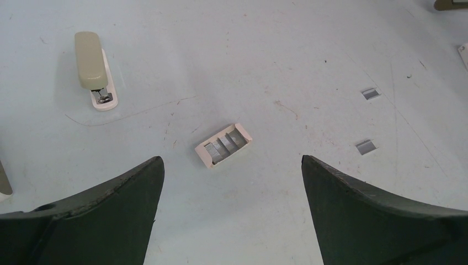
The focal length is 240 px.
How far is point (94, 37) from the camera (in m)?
0.303
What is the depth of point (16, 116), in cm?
28.7
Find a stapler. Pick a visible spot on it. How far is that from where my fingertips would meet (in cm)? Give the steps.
Where the fingertips would meet: pixel (232, 161), depth ≈ 14.9 cm
Stapler: pixel (95, 77), depth ≈ 26.0 cm
Ahead = object depth - fingertip depth = 26.0 - 14.9 = 11.1 cm
Right of the fingertips ≈ -15.3 cm
Down from the fingertips ≈ -8.0 cm
Distance = sqrt(ahead^2 + right^2 + down^2) = sqrt(11.1^2 + (-15.3)^2 + (-8.0)^2) = 20.5 cm
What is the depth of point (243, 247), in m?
0.248
